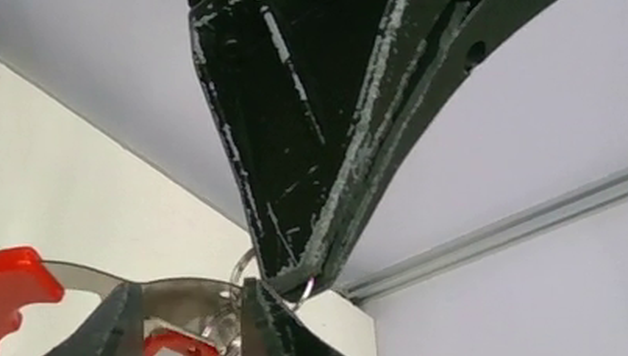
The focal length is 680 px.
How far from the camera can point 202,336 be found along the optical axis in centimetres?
16.5

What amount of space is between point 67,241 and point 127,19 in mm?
249

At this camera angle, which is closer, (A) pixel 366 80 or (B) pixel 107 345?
(B) pixel 107 345

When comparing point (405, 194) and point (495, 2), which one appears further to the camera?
point (405, 194)

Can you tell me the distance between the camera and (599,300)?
0.885 metres

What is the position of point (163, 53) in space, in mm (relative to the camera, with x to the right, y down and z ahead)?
(-172, -140, 752)

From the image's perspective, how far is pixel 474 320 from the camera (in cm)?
97.8

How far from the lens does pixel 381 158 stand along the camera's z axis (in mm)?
172

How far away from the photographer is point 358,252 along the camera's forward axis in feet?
3.409

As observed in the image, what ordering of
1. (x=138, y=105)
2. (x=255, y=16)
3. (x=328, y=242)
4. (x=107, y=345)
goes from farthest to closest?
1. (x=138, y=105)
2. (x=255, y=16)
3. (x=328, y=242)
4. (x=107, y=345)

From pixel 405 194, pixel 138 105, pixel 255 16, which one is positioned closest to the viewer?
pixel 255 16

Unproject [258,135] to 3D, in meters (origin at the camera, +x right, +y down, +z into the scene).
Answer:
(-0.015, -0.011, 0.177)

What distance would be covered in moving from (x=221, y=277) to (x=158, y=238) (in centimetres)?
10.5

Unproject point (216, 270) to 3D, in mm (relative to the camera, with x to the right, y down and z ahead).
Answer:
(-122, 115, 822)

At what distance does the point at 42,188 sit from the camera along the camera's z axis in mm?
650

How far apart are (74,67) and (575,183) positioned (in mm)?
656

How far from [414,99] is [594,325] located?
30.94 inches

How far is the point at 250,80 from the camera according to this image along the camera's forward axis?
0.603 ft

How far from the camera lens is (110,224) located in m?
0.706

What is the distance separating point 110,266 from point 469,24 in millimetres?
566

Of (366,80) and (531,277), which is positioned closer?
(366,80)

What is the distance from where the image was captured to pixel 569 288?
0.918 m

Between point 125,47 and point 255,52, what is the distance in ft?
1.965
